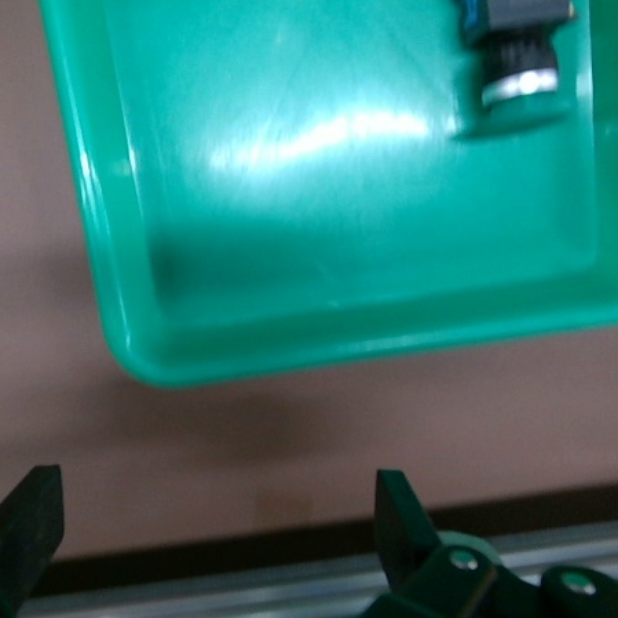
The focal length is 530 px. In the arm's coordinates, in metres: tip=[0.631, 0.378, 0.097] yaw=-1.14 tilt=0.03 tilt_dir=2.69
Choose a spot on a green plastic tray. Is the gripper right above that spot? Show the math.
Green plastic tray: at (303, 198)
Where the gripper would land: (240, 382)
Error right in the picture ≈ 0.031 m
Error up in the picture ≈ 0.089 m
Picture right, in the arm's axes = (cos(yaw), sin(yaw)) = (cos(-1.14), sin(-1.14)) = (0.418, -0.909)
Picture up, in the arm's axes = (-sin(yaw), cos(yaw)) = (0.909, 0.418)
Move = error right · picture right + error up · picture up = 0.031 · (0.418, -0.909) + 0.089 · (0.909, 0.418) = (0.094, 0.009) m
New position = tip + move = (0.631, 0.378) + (0.094, 0.009) = (0.725, 0.387) m
Distance to move = √(0.094² + 0.009²) = 0.094 m
Lined up (within 0.02 m)? 0.094 ≥ 0.02, so no
